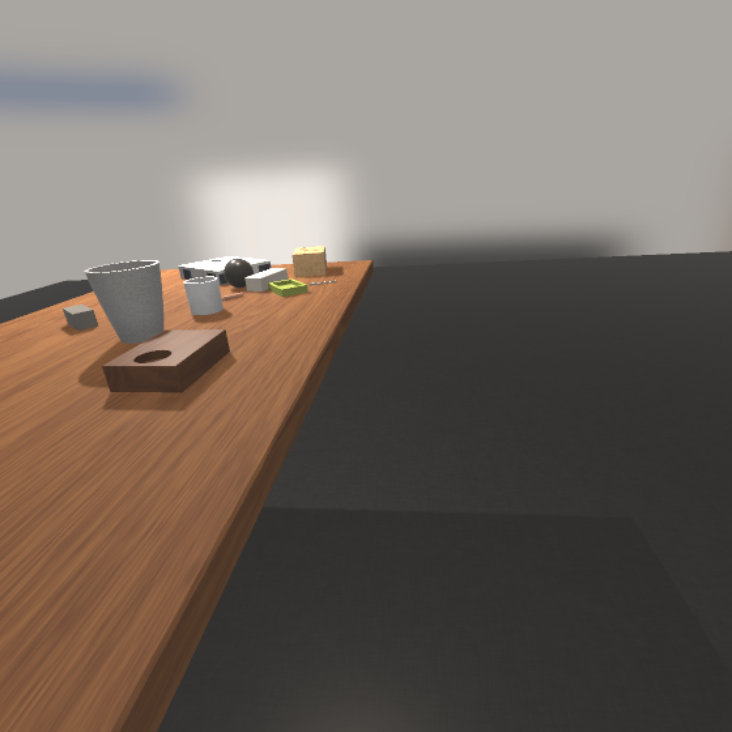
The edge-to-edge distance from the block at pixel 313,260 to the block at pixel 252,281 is 0.035 m.
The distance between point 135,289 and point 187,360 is 0.180 m.
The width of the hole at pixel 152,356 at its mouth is 0.036 m.
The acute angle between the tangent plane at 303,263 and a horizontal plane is 90 degrees.
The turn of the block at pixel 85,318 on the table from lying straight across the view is 44 degrees.
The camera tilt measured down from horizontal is 23 degrees.
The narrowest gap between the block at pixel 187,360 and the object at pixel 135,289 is 0.064 m.
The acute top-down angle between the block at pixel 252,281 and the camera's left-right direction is 68 degrees.
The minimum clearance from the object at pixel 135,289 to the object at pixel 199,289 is 0.063 m.
